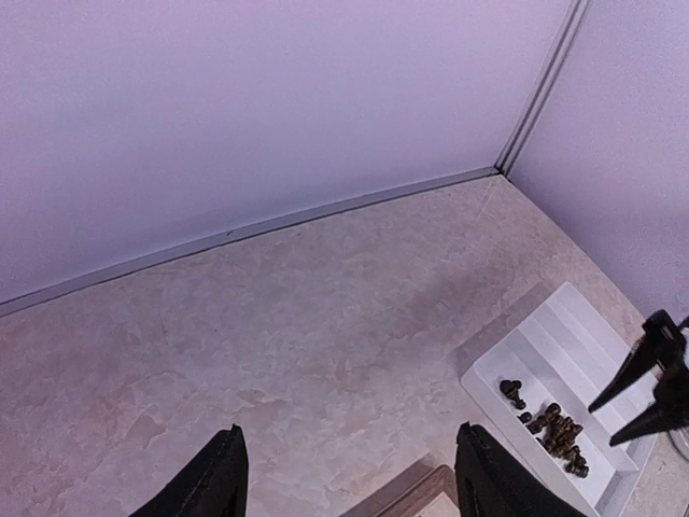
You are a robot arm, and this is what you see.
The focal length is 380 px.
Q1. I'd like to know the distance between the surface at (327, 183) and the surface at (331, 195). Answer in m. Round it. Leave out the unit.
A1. 0.03

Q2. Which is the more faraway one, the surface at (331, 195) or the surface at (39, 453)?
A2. surface at (331, 195)

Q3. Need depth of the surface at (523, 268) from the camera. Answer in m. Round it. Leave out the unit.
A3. 0.58

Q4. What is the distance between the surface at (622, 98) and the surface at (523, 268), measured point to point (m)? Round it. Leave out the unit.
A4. 0.41

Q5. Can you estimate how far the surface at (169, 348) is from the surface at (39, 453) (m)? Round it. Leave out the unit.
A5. 0.18

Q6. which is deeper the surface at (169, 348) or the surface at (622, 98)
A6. surface at (622, 98)

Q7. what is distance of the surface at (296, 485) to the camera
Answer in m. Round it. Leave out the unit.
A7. 0.30

